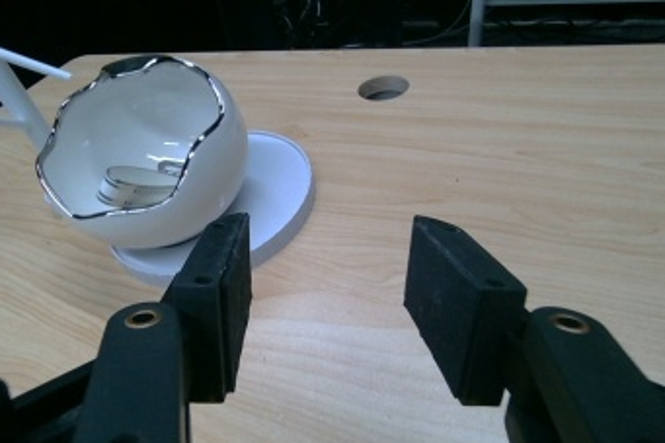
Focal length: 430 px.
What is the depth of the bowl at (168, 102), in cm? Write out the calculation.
Physical span: about 12.6 cm
Opposite edges: (107, 240), (188, 63)
Span in the image = sqrt((188 - 107)^2 + (240 - 63)^2) = 195 px
Distance from the camera = focal length * physical span / span in the image = 430 * 12.6 / 195 = 27.8 cm
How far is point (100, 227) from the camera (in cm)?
25.1
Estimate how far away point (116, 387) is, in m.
0.06
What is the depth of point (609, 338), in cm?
6.4
